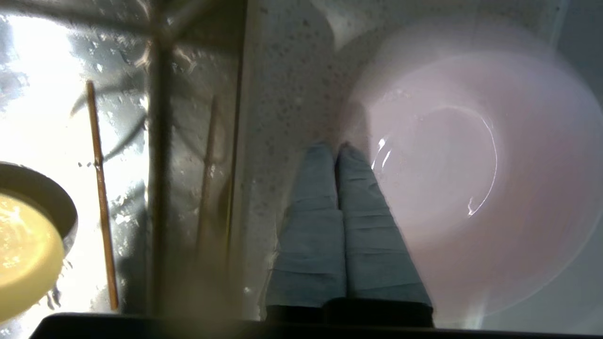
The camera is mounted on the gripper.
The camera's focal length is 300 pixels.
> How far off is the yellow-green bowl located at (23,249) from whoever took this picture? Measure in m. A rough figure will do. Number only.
0.27
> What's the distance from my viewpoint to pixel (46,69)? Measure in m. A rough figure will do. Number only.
0.27
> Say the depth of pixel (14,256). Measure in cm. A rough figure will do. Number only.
27
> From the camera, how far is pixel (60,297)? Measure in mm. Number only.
296
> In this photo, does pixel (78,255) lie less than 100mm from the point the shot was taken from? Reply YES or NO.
NO
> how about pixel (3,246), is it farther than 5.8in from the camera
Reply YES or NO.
YES
